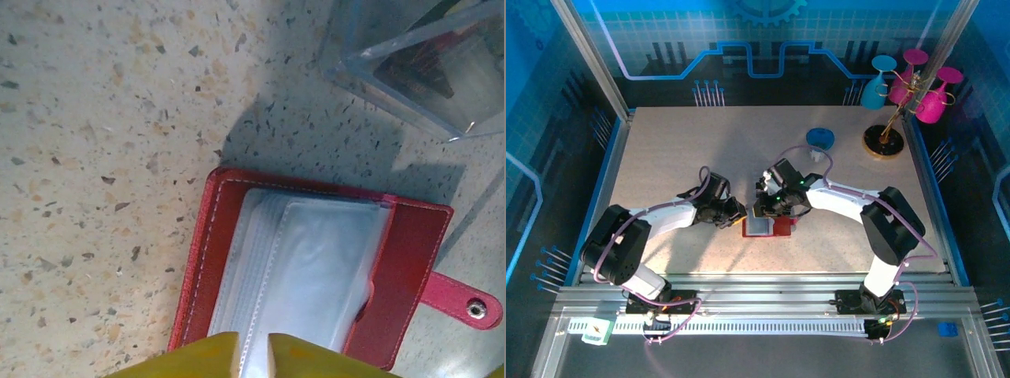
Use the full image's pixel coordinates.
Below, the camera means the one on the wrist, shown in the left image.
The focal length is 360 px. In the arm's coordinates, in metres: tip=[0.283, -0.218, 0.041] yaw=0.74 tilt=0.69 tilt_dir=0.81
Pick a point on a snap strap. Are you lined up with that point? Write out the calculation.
Snap strap: pixel (465, 304)
Spot straight below the gripper: (207, 309)
Gap right in the picture ≈ 0.158 m
Gap up in the picture ≈ -0.061 m
Picture right, in the arm's axes = (cos(yaw), sin(yaw)) = (cos(0.74), sin(0.74)) = (0.738, 0.674)
Picture up, in the arm's axes = (-sin(yaw), cos(yaw)) = (-0.674, 0.738)
Move = gap right × picture right + gap up × picture up = 0.158 × (0.738, 0.674) + (-0.061) × (-0.674, 0.738) = (0.158, 0.061) m
Target = tip + move = (0.283, -0.218) + (0.158, 0.061) = (0.441, -0.157) m
Length of the move = √(0.158² + 0.061²) = 0.169 m
Lined up (within 0.02 m)? 0.169 ≥ 0.02, so no
